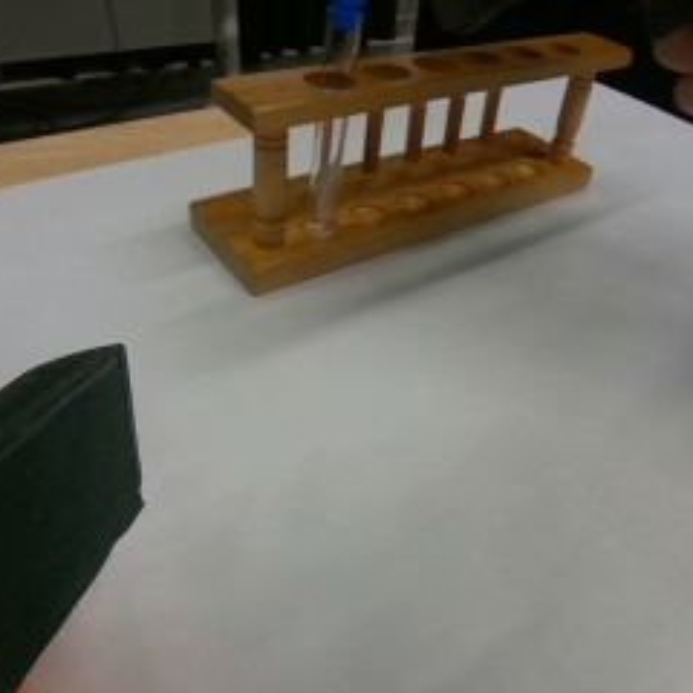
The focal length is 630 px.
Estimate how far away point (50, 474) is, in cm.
6.8
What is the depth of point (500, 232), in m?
0.352
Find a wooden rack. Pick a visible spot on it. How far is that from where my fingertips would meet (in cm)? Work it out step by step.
Where the fingertips would meet: pixel (437, 389), depth ≈ 11.4 cm
Wooden rack: pixel (423, 192), depth ≈ 34.5 cm
Ahead = object depth - fingertip depth = 34.5 - 11.4 = 23.1 cm
Right of the fingertips ≈ 1.2 cm
Down from the fingertips ≈ -9.3 cm
Distance = √(ahead² + right² + down²) = √(23.1² + 1.2² + (-9.3)²) = 24.9 cm
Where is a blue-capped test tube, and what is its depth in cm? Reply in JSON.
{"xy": [345, 30], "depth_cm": 25.0}
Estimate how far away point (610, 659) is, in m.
0.180
